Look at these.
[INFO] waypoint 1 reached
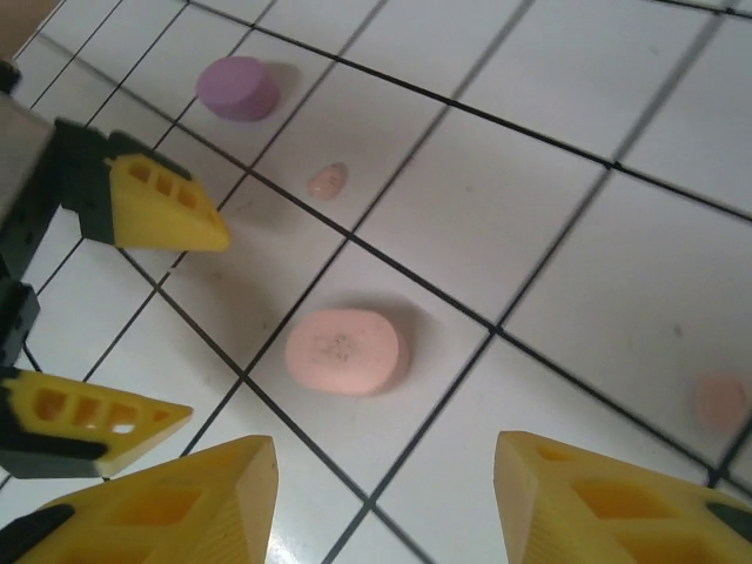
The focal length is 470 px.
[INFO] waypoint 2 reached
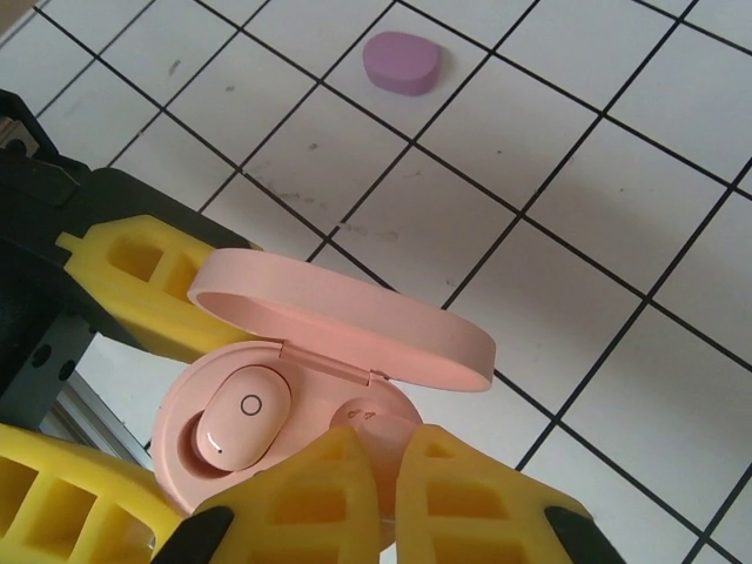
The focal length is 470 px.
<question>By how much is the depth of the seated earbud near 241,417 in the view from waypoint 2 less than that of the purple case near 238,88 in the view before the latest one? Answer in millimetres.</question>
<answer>223 millimetres</answer>
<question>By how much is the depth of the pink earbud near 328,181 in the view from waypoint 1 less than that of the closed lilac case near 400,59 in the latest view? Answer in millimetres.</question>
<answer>74 millimetres</answer>
